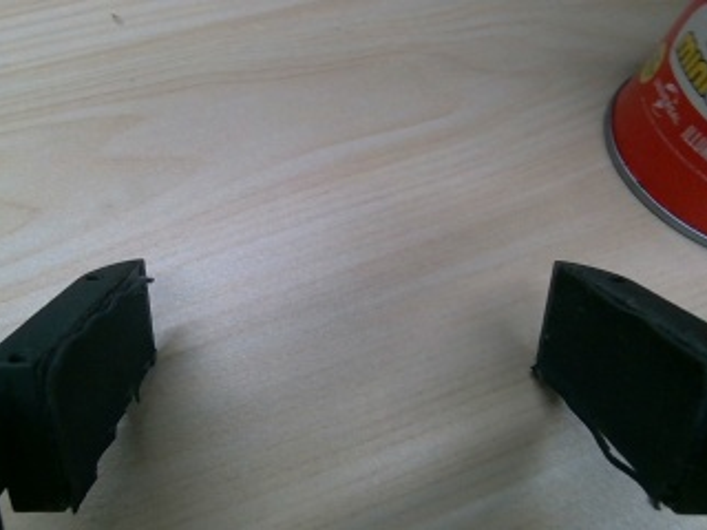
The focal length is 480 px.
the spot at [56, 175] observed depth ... 118mm
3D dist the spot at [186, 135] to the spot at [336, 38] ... 59mm
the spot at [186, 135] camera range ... 128mm
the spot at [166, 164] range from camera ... 123mm
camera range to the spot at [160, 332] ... 102mm
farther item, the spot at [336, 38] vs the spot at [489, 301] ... the spot at [336, 38]
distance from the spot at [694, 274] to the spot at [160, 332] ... 125mm
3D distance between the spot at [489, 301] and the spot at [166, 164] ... 88mm
